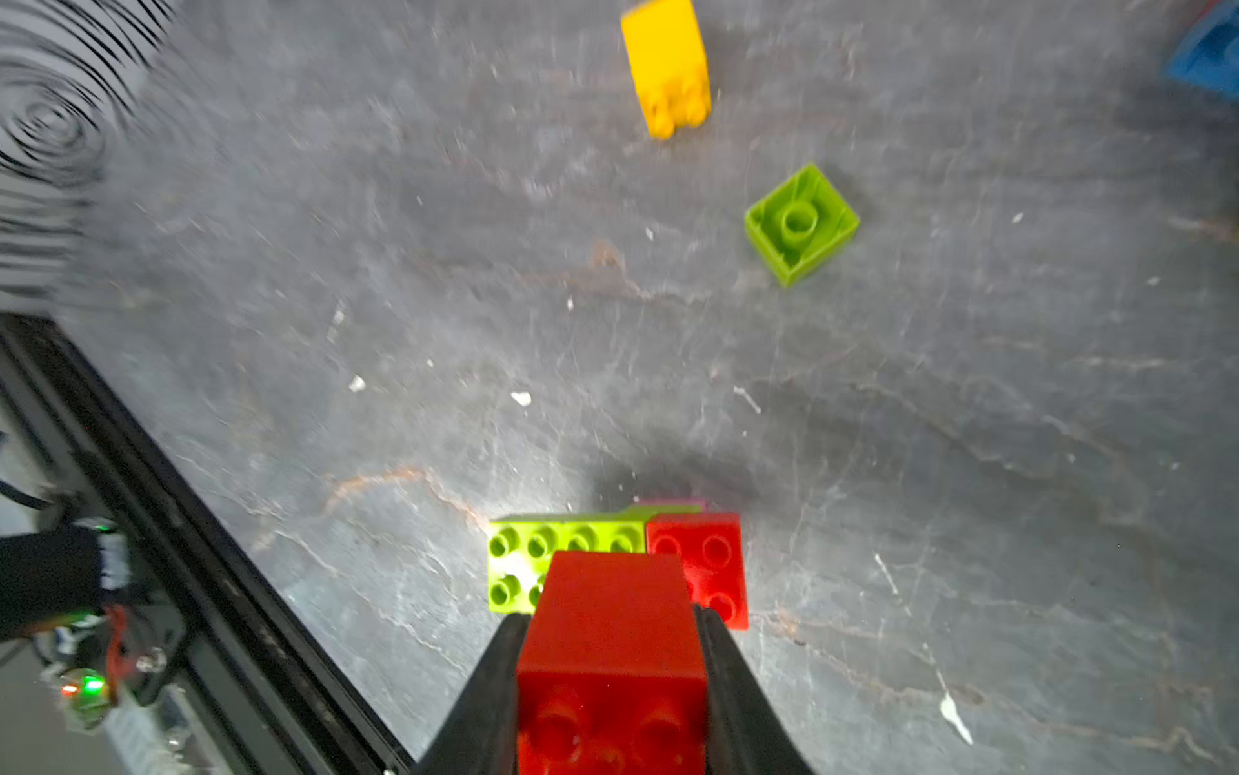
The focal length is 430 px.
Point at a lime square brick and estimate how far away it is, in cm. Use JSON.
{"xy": [802, 224], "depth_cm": 18.4}
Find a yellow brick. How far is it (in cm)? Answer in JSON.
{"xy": [660, 25], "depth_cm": 19.5}
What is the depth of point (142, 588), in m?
0.299
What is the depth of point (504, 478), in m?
0.234
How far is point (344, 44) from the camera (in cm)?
30.6
